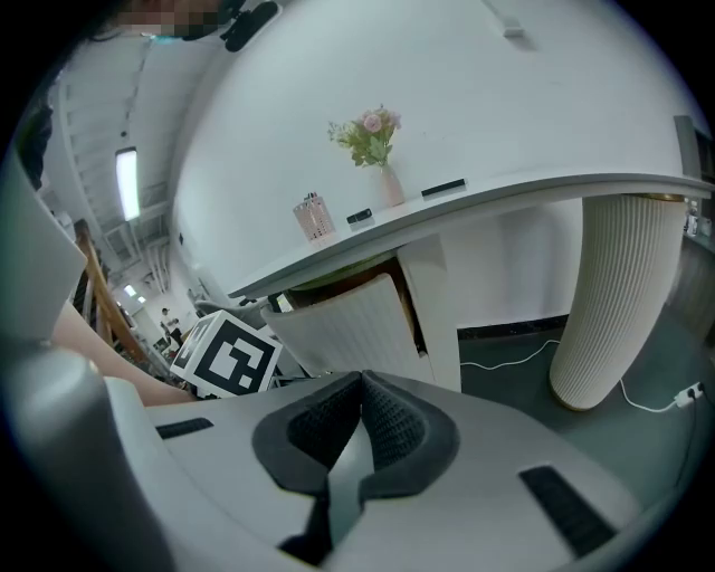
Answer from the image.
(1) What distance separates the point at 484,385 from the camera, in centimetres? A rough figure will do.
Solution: 58 cm
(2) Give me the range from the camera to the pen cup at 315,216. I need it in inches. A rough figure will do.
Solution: 17 in
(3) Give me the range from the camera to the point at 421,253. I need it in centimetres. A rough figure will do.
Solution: 26 cm
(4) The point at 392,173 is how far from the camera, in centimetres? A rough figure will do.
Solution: 48 cm
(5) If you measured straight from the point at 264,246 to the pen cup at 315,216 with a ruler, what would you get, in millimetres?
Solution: 970 mm
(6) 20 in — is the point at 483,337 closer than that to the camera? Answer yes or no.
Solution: No
